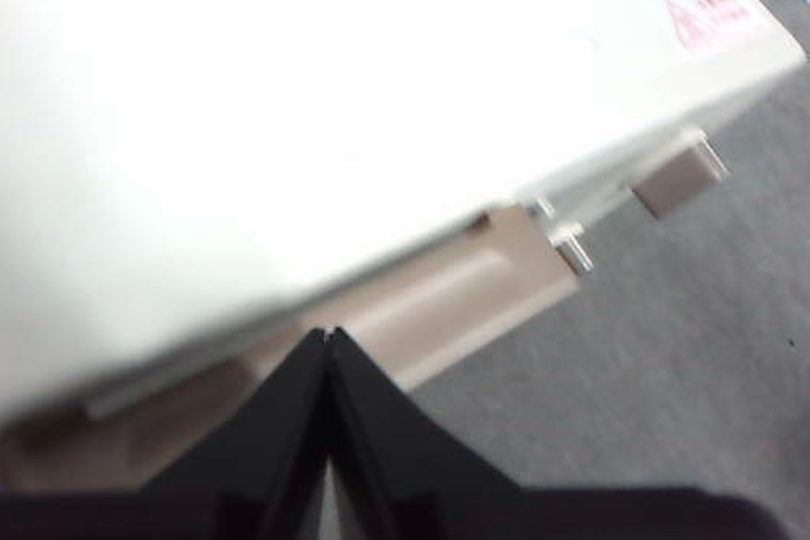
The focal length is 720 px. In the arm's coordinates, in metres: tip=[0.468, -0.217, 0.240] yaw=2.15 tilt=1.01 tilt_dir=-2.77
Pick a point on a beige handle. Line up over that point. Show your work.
Beige handle: at (440, 300)
Spot straight below the gripper: (302, 414)
Gap right in the image ≈ 0.037 m
Gap up in the image ≈ 0.034 m
Image right, in the arm's axes = (cos(yaw), sin(yaw)) = (cos(2.15), sin(2.15)) = (-0.547, 0.837)
Image up, in the arm's axes = (-sin(yaw), cos(yaw)) = (-0.837, -0.547)
Move = gap right × image right + gap up × image up = 0.037 × (-0.547, 0.837) + 0.034 × (-0.837, -0.547) = (-0.049, 0.012) m
Target = tip + move = (0.468, -0.217) + (-0.049, 0.012) = (0.419, -0.205) m
Distance to move = √((-0.049)² + 0.012²) = 0.050 m
Already lined up (within 0.02 m)? 0.050 ≥ 0.02, so no
